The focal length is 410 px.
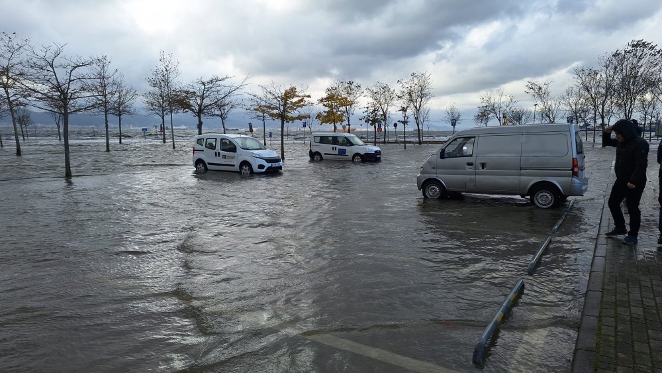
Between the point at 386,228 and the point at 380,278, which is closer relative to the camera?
the point at 380,278

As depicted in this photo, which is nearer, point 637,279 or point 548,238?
point 637,279

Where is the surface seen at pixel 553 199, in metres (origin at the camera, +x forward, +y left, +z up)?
(9.48, -5.18, -0.31)

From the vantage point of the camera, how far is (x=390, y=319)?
414cm

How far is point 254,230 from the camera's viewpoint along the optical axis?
26.1 feet

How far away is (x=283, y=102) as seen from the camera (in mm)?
26703

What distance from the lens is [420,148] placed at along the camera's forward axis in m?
42.2

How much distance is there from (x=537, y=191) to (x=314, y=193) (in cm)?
614

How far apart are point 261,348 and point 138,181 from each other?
1409 centimetres

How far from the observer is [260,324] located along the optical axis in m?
4.07

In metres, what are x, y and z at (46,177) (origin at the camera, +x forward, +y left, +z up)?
(16.81, 11.75, 0.35)

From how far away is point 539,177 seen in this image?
955 centimetres

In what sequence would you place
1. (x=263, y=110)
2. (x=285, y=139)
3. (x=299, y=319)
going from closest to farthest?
(x=299, y=319) < (x=263, y=110) < (x=285, y=139)

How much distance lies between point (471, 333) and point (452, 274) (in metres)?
1.61

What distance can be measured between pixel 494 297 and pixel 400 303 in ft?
3.56

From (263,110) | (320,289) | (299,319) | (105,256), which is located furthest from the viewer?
(263,110)

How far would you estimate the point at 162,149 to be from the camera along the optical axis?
126ft

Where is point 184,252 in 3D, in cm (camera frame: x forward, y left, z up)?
(657, 236, -106)

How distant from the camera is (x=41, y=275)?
18.2ft

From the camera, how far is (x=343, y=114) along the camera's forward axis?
45.1m

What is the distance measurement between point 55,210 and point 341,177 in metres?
9.90

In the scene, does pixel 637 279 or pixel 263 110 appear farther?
pixel 263 110

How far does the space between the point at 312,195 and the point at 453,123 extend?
3813cm
